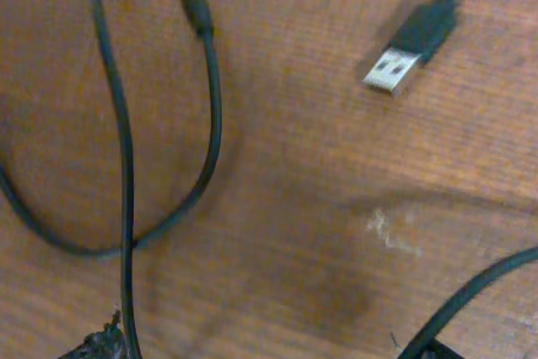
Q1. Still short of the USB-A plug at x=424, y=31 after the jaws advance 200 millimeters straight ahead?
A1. No.

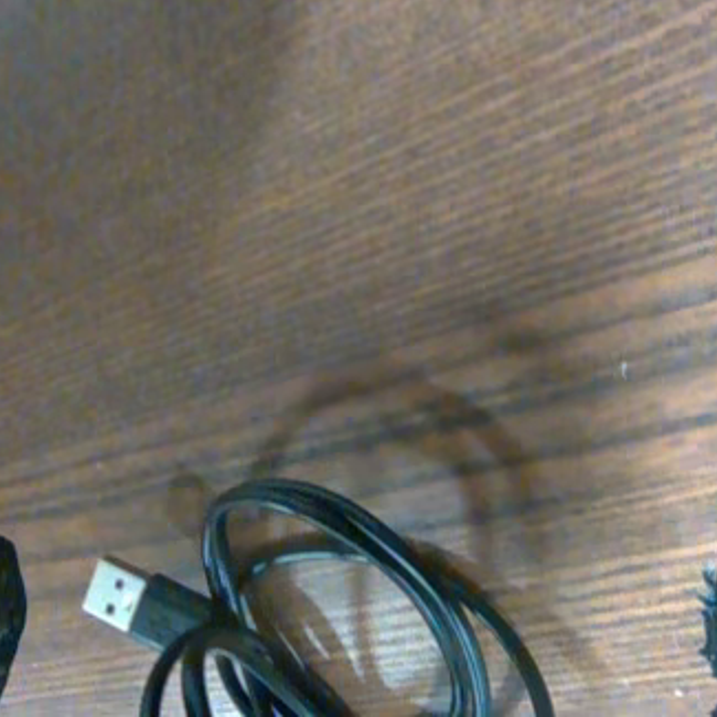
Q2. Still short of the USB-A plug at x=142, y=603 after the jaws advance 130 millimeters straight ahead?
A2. No.

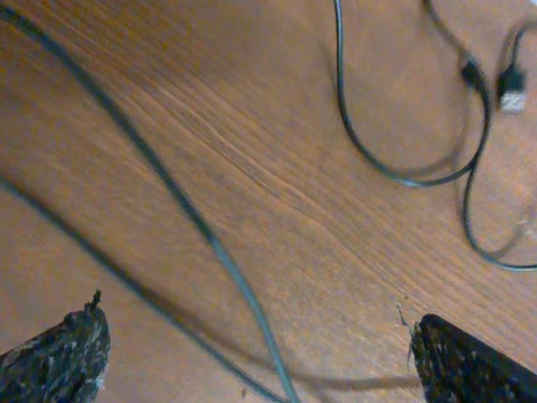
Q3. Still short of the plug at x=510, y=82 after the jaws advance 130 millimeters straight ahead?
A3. Yes.

